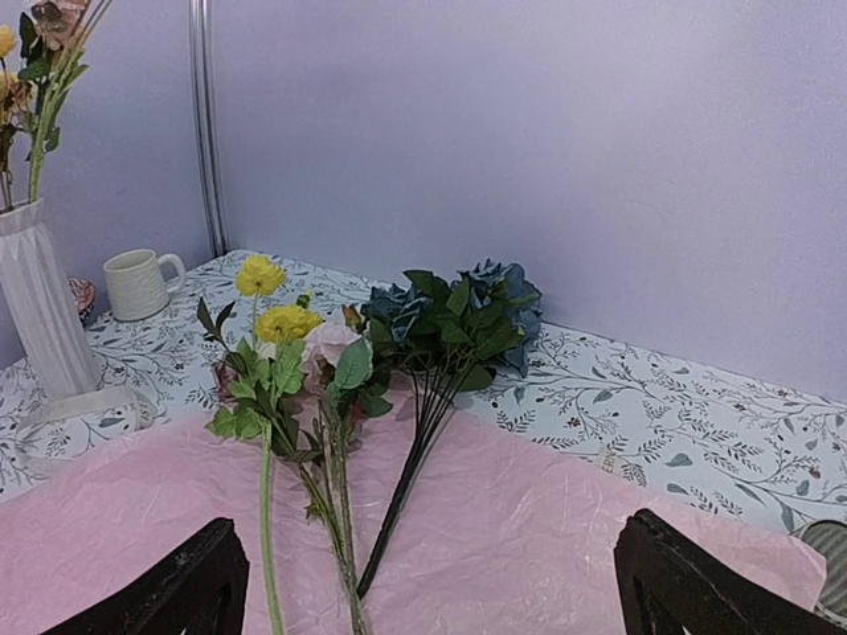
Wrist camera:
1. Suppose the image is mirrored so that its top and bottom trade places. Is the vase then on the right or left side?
Left.
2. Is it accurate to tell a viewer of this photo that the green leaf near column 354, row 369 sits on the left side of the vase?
No.
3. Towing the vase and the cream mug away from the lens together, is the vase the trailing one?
Yes.
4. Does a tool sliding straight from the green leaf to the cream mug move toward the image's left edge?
Yes.
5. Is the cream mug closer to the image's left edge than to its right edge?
Yes.
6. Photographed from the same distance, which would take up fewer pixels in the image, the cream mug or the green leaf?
The green leaf.
